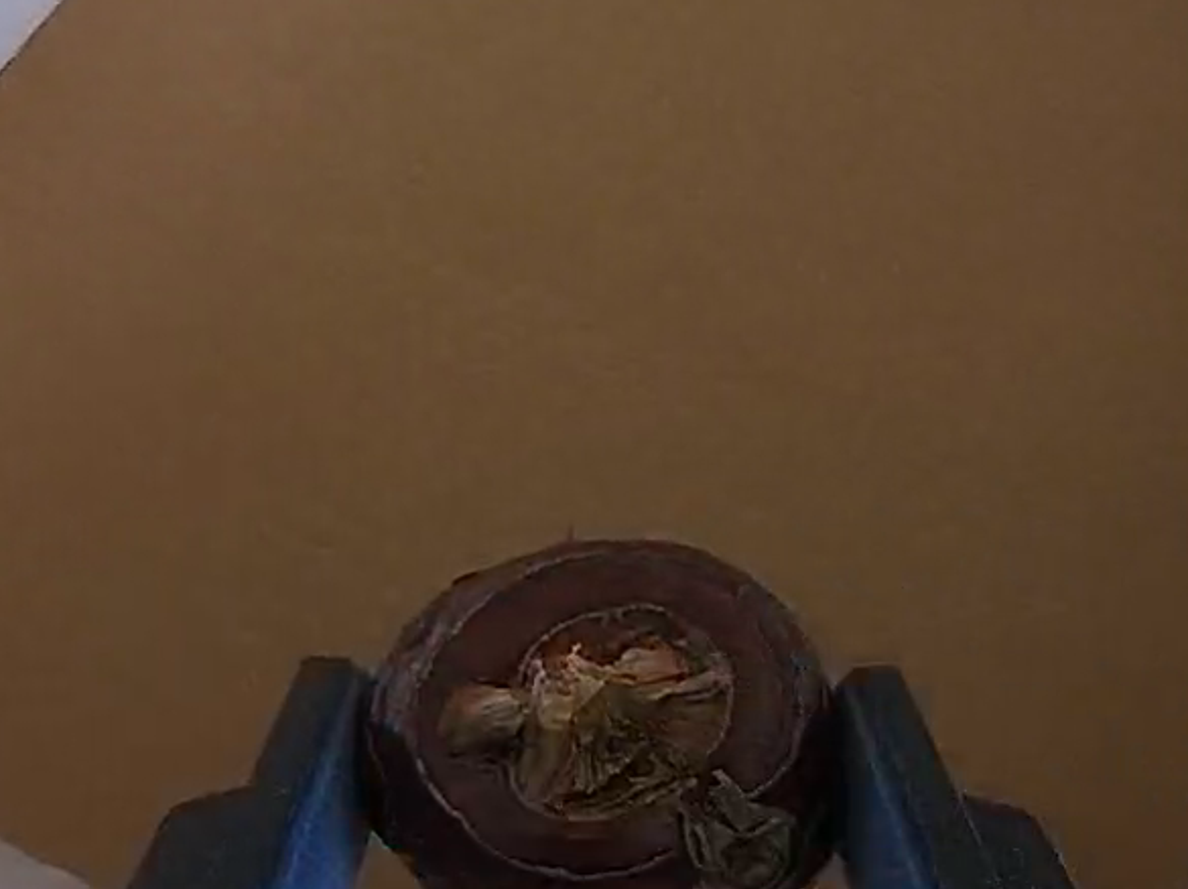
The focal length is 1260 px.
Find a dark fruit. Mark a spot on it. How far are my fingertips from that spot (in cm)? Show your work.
Where the fingertips would meet: pixel (593, 702), depth ~ 13.1 cm
Dark fruit: pixel (591, 737), depth ~ 10.5 cm
Ahead = object depth - fingertip depth = 10.5 - 13.1 = -2.6 cm
Right of the fingertips ~ 0.0 cm
Down from the fingertips ~ -0.4 cm
Distance = sqrt(ahead**2 + right**2 + down**2) = sqrt((-2.6)**2 + 0.0**2 + (-0.4)**2) = 2.6 cm
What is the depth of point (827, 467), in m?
0.236
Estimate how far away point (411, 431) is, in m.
0.226
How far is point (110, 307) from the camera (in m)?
0.227
